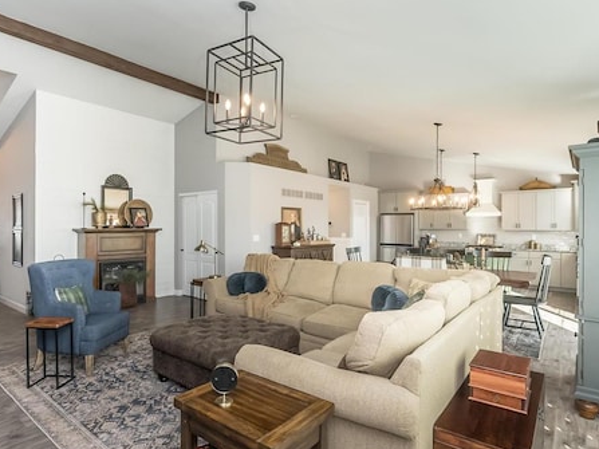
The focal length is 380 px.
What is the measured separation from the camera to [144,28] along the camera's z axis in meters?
4.27

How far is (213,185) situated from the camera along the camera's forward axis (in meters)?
6.89

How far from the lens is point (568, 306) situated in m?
7.03

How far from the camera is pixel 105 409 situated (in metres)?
2.68

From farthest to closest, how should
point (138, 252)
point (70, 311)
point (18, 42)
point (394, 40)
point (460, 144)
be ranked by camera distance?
point (460, 144) > point (138, 252) > point (18, 42) > point (394, 40) > point (70, 311)

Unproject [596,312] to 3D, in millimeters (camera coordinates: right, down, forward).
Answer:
(2120, 643, 2995)

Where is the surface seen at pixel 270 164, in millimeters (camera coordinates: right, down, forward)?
(-613, -1179, 7529)

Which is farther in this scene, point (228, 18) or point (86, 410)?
point (228, 18)

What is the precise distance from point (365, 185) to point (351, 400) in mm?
9506

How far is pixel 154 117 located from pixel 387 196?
663 cm

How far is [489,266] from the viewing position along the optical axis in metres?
6.26

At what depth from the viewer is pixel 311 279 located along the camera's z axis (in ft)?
15.1

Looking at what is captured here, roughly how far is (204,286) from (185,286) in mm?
3068

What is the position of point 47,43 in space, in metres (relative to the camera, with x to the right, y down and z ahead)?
(-3.12, -2.23, 4.47)

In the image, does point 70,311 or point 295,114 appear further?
point 295,114

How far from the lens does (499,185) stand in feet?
31.9

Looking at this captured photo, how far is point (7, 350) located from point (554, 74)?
21.3ft

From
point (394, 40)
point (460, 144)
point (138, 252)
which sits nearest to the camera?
point (394, 40)

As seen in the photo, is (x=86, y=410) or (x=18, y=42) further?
(x=18, y=42)

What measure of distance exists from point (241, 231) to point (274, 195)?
1104mm

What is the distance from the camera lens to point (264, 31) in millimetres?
3965

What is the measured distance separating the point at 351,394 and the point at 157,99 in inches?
253

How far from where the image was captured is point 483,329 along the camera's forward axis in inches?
125
